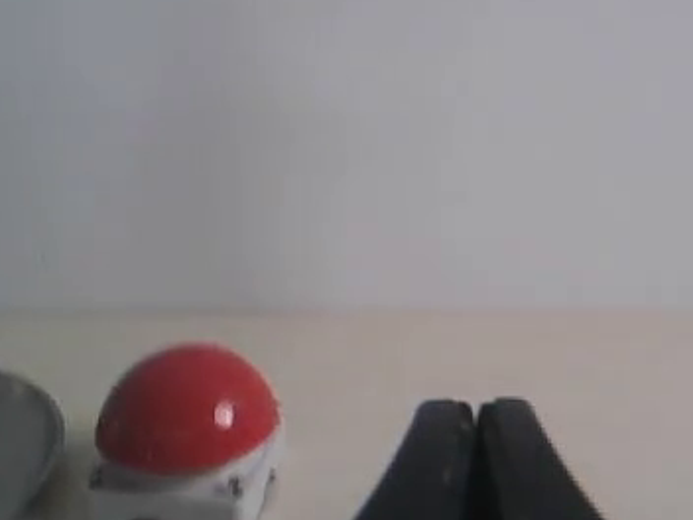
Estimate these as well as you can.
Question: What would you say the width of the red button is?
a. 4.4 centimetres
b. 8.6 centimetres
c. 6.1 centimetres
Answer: b.

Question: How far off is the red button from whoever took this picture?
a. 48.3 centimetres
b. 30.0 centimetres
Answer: a.

